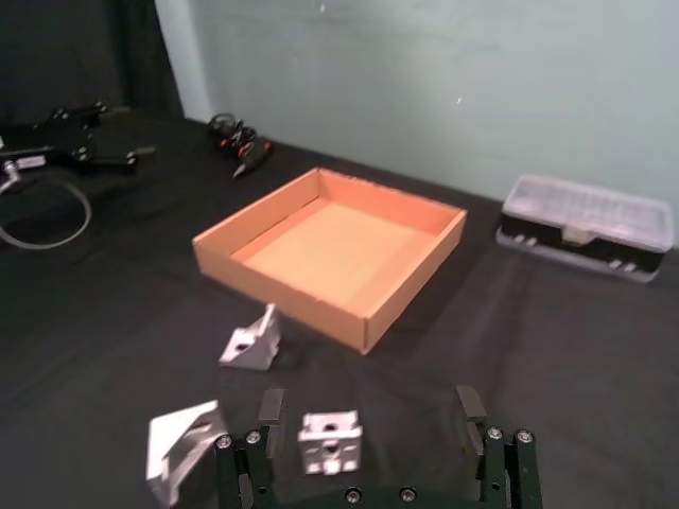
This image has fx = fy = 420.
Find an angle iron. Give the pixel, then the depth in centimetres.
(x=330, y=441), 24cm
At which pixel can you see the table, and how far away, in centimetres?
(x=593, y=350), 34cm
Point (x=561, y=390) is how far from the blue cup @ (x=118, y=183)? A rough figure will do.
No blue cup in this image
